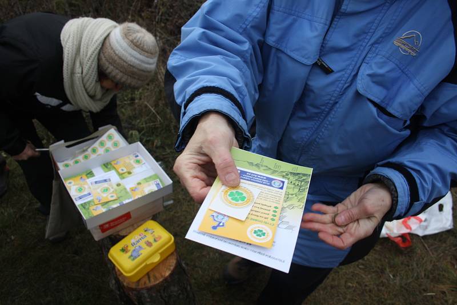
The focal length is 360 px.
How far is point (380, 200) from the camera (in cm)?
70.2
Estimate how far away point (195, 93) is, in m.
0.641
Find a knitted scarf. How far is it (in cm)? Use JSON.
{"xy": [84, 62], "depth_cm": 104.5}
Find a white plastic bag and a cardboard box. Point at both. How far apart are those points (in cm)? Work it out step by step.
White plastic bag: pixel (424, 220), depth: about 146.5 cm
Cardboard box: pixel (120, 211), depth: about 99.4 cm
Gap across the image: about 109.6 cm
Depth gap = 146.5 - 99.4 = 47.1 cm
Distance = sqrt(gap across the image^2 + depth gap^2) = sqrt(109.6^2 + 47.1^2) = 119.3 cm
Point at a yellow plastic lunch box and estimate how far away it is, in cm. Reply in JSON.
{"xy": [142, 250], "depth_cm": 96.8}
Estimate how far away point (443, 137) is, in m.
0.726
